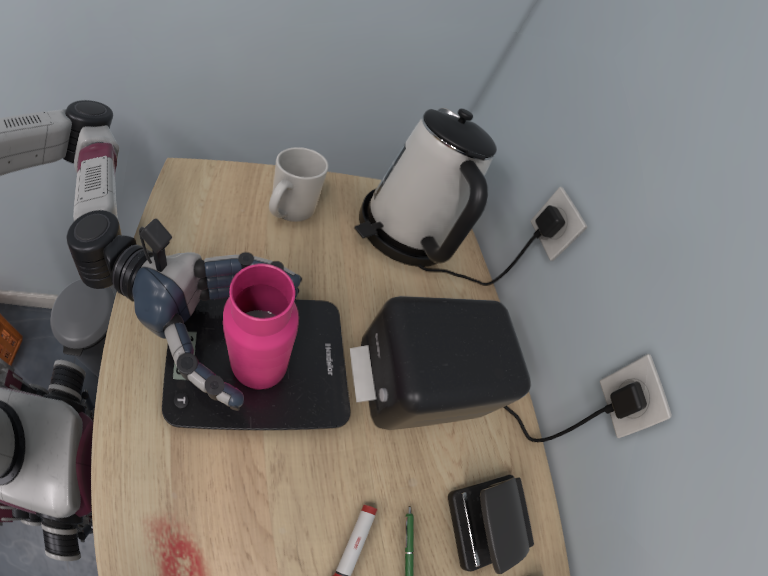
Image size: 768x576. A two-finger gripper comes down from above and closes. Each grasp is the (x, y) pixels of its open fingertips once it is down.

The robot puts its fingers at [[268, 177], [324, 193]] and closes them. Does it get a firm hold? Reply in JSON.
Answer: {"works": true}

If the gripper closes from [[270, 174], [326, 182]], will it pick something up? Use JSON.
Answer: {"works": true}

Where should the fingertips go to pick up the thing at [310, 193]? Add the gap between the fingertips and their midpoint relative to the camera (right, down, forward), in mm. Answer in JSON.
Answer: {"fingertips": [[269, 179], [327, 187]], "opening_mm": 90, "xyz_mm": [-130, -159, 490]}

